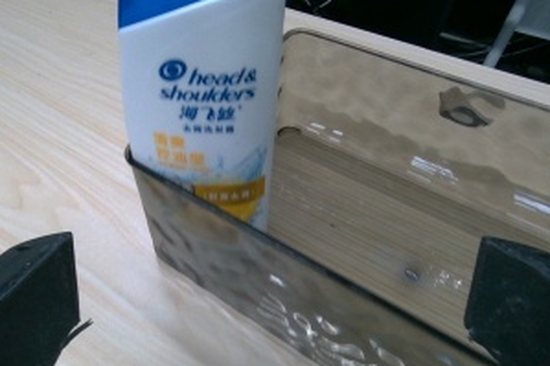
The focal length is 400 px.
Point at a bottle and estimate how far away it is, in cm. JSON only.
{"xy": [199, 96], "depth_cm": 13.6}
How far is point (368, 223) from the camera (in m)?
0.25
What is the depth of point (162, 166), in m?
0.17
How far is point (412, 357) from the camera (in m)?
0.14
